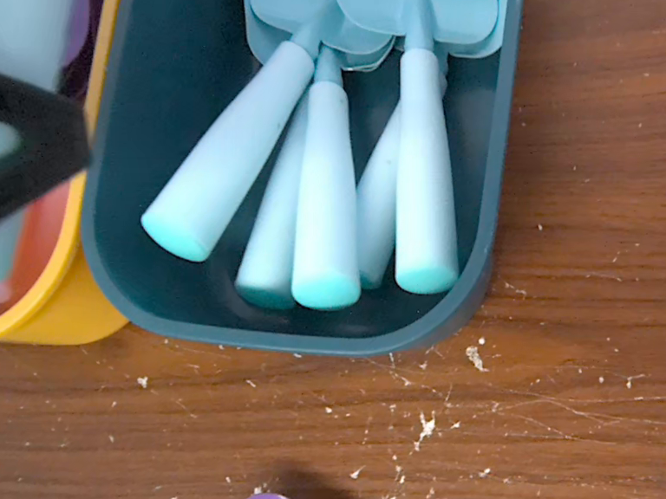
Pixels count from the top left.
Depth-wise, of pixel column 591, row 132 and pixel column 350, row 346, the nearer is pixel column 350, row 346.
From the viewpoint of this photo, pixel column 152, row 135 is 0.28 m away.
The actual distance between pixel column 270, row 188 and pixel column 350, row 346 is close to 0.10 m.
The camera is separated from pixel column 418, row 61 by 0.28 m.
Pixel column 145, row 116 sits 0.28 m from the camera.
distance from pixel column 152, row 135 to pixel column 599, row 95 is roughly 0.20 m
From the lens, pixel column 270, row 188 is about 0.29 m away.
